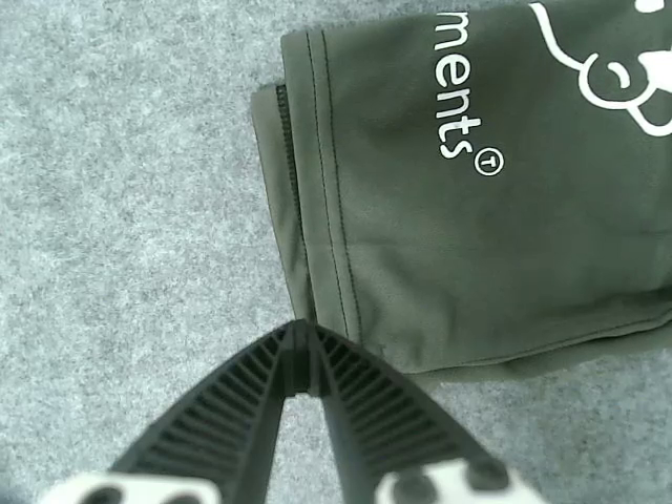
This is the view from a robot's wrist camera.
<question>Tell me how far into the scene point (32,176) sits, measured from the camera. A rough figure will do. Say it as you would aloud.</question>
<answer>two hundred twenty-two millimetres</answer>
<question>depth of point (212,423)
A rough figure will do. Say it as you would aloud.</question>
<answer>ninety-two millimetres</answer>
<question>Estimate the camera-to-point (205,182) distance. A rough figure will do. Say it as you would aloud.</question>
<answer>two hundred twenty millimetres</answer>
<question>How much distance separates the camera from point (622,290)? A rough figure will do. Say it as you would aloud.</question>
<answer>two hundred eight millimetres</answer>
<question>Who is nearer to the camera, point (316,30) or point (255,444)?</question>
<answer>point (255,444)</answer>
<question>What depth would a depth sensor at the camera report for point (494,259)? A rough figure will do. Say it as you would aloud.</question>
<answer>two hundred nine millimetres</answer>
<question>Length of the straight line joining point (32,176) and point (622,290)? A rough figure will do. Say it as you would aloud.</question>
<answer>two hundred seventy-two millimetres</answer>
